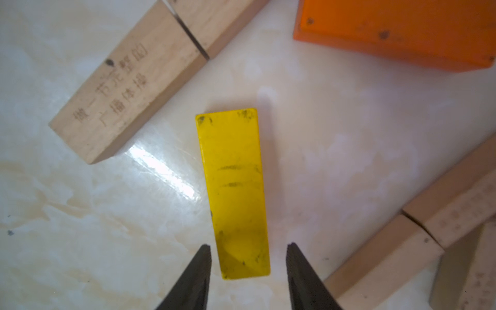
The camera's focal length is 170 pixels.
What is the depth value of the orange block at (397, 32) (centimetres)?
7.4 centimetres
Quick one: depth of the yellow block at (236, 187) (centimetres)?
8.6 centimetres
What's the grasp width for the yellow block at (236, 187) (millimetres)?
28 millimetres
